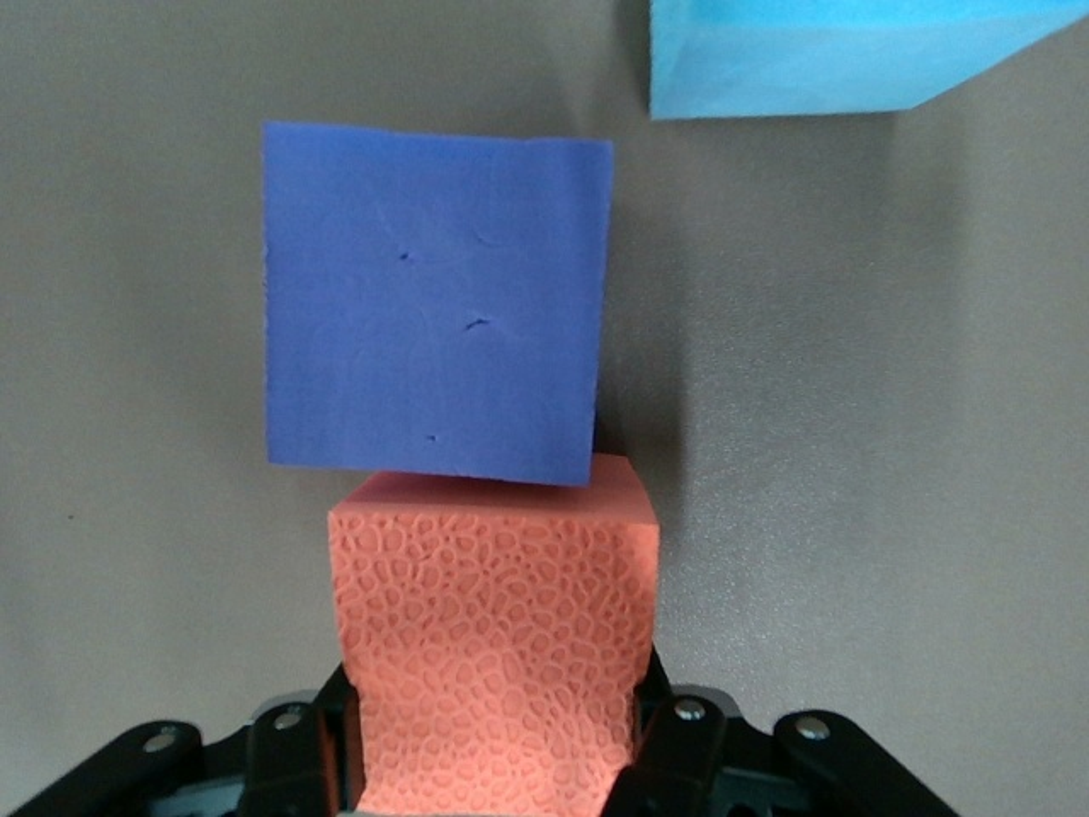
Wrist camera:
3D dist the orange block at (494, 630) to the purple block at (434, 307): 6 cm
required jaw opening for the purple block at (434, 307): 6 cm
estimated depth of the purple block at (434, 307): 11 cm
